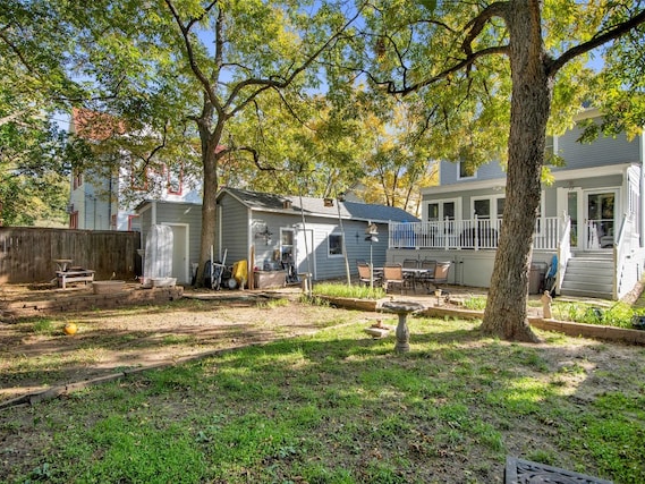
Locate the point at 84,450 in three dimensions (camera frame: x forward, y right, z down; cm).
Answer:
(277, -175, 154)

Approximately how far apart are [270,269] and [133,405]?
1030 centimetres

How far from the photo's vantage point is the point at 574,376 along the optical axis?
169 inches

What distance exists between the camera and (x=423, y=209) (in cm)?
1700

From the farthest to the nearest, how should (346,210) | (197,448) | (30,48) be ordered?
1. (346,210)
2. (30,48)
3. (197,448)

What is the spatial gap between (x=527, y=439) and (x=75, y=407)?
401cm

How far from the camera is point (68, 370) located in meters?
4.70

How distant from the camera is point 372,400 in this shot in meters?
3.63

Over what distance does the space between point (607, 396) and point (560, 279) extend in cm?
756

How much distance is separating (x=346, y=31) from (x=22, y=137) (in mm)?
10905

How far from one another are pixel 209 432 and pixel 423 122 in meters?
9.71

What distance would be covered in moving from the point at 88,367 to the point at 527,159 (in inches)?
268

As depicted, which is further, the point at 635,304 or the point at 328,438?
the point at 635,304

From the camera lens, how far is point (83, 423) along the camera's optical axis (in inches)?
127

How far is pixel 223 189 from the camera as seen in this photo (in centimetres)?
1440

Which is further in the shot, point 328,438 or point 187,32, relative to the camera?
point 187,32

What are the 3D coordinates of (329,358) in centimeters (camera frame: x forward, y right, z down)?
(499, 10, 157)

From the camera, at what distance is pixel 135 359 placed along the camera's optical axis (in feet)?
16.8

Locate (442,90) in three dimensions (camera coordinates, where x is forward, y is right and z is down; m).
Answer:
(9.21, 3.00, -3.79)

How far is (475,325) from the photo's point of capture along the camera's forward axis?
671 cm

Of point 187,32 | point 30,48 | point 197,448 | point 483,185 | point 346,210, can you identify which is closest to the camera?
point 197,448

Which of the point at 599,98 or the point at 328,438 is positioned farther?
the point at 599,98

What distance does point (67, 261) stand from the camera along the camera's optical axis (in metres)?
12.1
